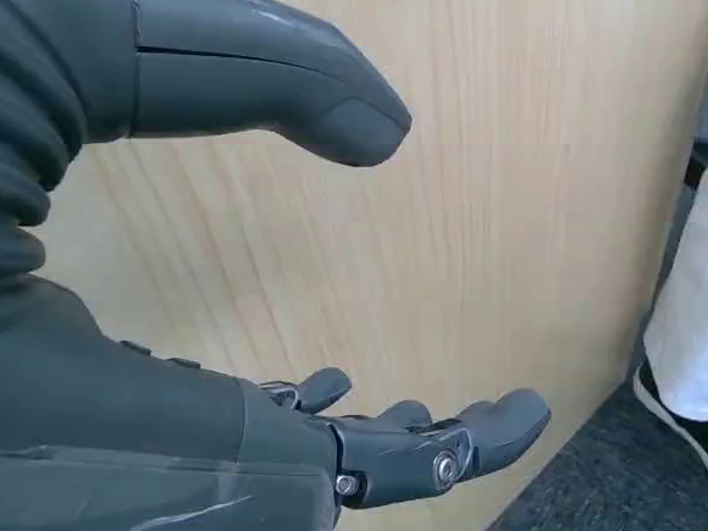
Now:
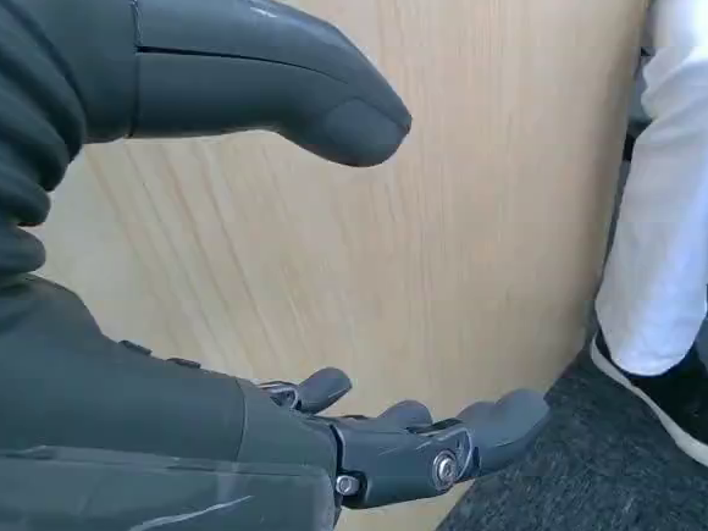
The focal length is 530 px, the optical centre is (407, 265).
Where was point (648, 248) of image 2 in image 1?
out of view
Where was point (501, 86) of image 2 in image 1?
[562, 111]
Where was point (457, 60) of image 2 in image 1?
[517, 84]
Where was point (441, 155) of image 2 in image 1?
[493, 185]
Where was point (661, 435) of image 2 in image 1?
[705, 482]
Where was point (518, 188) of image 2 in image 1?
[571, 218]
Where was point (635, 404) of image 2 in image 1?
[678, 445]
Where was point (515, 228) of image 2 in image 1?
[565, 259]
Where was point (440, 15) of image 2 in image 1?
[503, 36]
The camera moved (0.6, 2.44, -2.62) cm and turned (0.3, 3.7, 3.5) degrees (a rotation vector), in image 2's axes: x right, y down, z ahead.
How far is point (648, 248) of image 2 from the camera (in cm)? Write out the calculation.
Same point in image 1: out of view, so can't triangulate
Depth by eye ≈ 52.3 cm
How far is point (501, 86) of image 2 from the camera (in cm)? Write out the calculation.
Same point in image 1: (562, 111)
Lens distortion: small
With the camera's turn undone = (562, 111) rotated by (-0.3, -3.7, -3.5) degrees = (516, 108)
Parallax in y = 108 - 86 = 22 px
Pixels from centre = 108 - 265 = -157 px
Depth = (focal length × move down - pixels from centre × move ahead) / parallax = (530 × 2.44 - (-157) × (-2.62)) / 22 = (1293.2 - 411.34) / 22 = 881.86 / 22 = 40.1 cm
